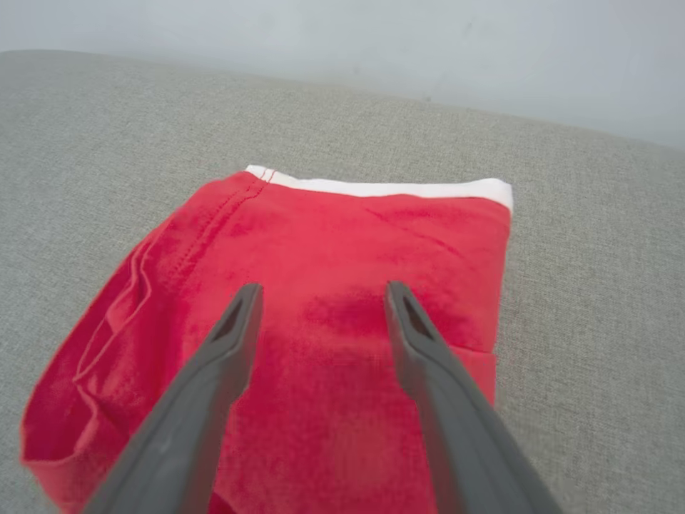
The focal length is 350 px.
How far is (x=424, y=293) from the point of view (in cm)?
13.6

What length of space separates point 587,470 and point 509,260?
104mm

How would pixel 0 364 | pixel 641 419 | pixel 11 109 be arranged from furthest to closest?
1. pixel 11 109
2. pixel 0 364
3. pixel 641 419

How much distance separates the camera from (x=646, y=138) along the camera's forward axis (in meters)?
0.38

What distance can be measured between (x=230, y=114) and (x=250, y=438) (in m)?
0.24

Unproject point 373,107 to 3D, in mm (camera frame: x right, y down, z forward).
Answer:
(24, -117, 282)

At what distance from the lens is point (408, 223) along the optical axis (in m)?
0.16

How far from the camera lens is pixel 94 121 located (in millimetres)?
281

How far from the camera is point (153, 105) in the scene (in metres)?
0.29

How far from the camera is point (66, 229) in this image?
0.22m

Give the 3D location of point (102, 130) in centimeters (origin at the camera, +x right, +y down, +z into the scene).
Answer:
(-19.0, -10.0, 27.3)

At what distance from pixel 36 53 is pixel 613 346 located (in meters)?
0.60

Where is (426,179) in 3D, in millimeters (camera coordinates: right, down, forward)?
(53, -49, 227)

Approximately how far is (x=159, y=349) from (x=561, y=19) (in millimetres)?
419

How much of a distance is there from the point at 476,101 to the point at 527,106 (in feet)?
0.18

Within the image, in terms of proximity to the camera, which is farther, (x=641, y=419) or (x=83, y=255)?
(x=83, y=255)

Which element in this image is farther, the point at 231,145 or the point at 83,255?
the point at 231,145

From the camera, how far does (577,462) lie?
0.451 ft

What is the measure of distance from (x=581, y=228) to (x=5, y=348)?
33.2 centimetres

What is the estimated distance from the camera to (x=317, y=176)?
231 mm

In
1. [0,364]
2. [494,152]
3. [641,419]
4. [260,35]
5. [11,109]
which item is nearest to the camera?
[641,419]

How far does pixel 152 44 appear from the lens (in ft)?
1.63

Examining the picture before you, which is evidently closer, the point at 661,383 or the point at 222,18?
the point at 661,383
